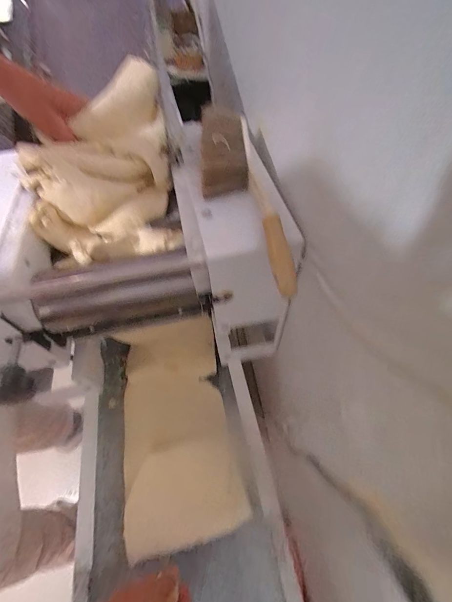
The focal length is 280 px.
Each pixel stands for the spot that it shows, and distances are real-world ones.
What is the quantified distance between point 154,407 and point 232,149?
0.53m

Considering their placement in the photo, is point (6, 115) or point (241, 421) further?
point (6, 115)

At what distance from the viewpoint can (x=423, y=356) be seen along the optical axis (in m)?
0.39

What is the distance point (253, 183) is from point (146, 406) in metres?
0.51

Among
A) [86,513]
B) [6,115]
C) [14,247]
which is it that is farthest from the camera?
[6,115]

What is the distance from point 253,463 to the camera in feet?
1.80

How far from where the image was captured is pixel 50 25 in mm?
657

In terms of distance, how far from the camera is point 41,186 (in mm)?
421

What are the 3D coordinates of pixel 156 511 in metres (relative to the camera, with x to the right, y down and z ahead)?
(-0.127, 0.386, 0.509)

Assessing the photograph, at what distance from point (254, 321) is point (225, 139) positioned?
29.3 cm

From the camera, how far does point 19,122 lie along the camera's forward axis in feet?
1.45

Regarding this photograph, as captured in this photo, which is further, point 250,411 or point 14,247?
point 250,411

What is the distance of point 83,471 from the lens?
542 millimetres

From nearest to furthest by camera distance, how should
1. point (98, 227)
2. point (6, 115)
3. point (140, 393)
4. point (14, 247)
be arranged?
point (14, 247), point (98, 227), point (140, 393), point (6, 115)

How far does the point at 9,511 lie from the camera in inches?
22.40

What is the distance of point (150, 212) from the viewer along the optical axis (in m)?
0.48

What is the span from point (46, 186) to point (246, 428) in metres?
0.57

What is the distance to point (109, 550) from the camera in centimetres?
52.5

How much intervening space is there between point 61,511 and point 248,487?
0.65m

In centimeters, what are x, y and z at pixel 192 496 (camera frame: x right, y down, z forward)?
(-6.4, 36.9, 52.2)

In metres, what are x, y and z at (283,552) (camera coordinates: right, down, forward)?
(0.099, 0.432, 0.475)

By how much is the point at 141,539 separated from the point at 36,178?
2.060 feet

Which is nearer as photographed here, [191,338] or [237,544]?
[237,544]
